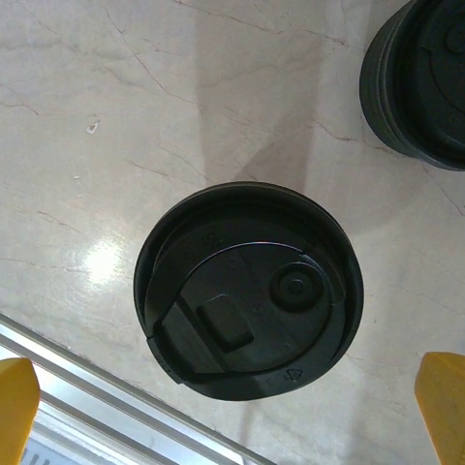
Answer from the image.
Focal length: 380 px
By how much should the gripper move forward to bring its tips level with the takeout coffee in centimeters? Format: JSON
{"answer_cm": 4.1}
